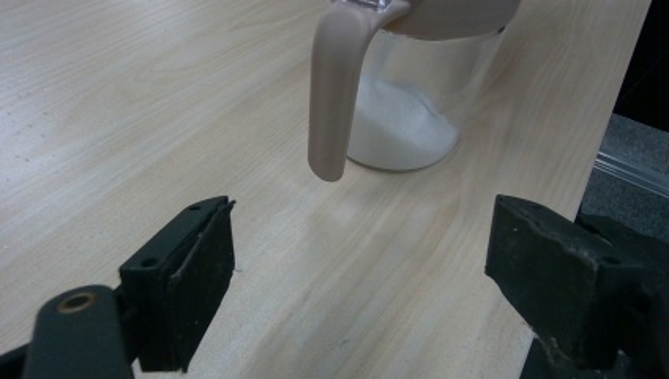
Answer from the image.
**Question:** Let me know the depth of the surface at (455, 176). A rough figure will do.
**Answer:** 18 centimetres

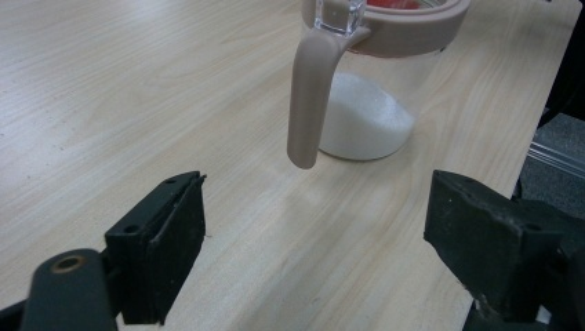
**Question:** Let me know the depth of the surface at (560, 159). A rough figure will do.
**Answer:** 97 centimetres

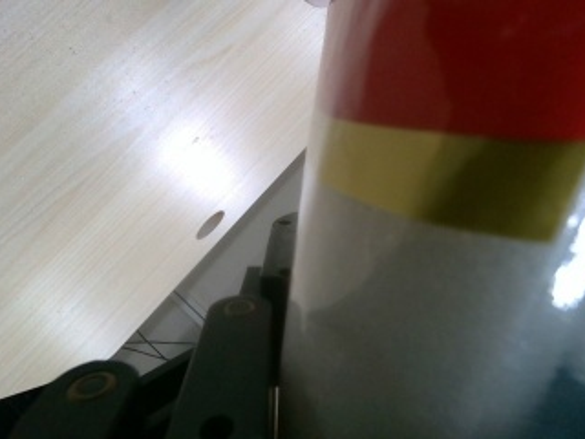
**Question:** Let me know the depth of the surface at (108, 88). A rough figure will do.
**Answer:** 22 centimetres

